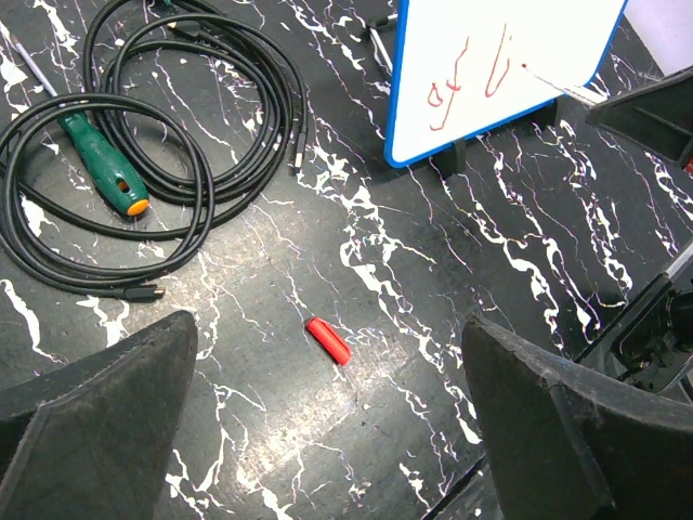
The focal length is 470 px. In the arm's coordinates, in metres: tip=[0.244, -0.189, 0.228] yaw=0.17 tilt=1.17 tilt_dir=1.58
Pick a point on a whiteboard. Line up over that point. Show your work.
Whiteboard: at (466, 87)
Spot straight below the gripper: (227, 360)
Error right in the image ≈ 0.170 m
Error up in the image ≈ 0.224 m
Image right, in the arm's axes = (cos(yaw), sin(yaw)) = (cos(0.17), sin(0.17)) = (0.986, 0.169)
Image up, in the arm's axes = (-sin(yaw), cos(yaw)) = (-0.169, 0.986)
Move = error right * image right + error up * image up = 0.170 * (0.986, 0.169) + 0.224 * (-0.169, 0.986) = (0.130, 0.250) m
Target = tip + move = (0.244, -0.189) + (0.130, 0.250) = (0.374, 0.061) m
Length of the move = sqrt(0.130^2 + 0.250^2) = 0.282 m
Lined up already (within 0.02 m)? 0.282 >= 0.02, so no
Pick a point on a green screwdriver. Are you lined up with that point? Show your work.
Green screwdriver: at (118, 183)
Spot straight below the gripper: (227, 360)
Error right in the image ≈ -0.086 m
Error up in the image ≈ 0.115 m
Image right, in the arm's axes = (cos(yaw), sin(yaw)) = (cos(0.17), sin(0.17)) = (0.986, 0.169)
Image up, in the arm's axes = (-sin(yaw), cos(yaw)) = (-0.169, 0.986)
Move = error right * image right + error up * image up = -0.086 * (0.986, 0.169) + 0.115 * (-0.169, 0.986) = (-0.104, 0.099) m
Target = tip + move = (0.244, -0.189) + (-0.104, 0.099) = (0.140, -0.090) m
Length of the move = sqrt((-0.104)^2 + 0.099^2) = 0.144 m
Lined up (within 0.02 m)? 0.144 >= 0.02, so no
